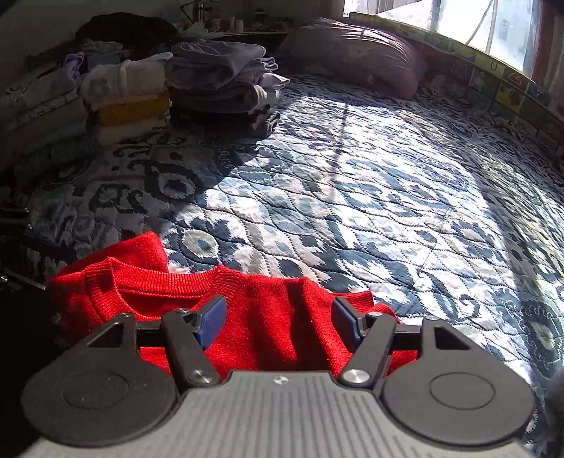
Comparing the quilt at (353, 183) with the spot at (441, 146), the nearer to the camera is the quilt at (353, 183).
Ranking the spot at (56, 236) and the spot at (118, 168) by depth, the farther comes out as the spot at (118, 168).
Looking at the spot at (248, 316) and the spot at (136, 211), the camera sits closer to the spot at (248, 316).
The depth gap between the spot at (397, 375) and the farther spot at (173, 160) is 40.4 centimeters.
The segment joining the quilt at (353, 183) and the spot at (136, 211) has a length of 35.9 centimeters.
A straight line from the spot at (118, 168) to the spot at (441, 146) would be 84.3 centimeters long.
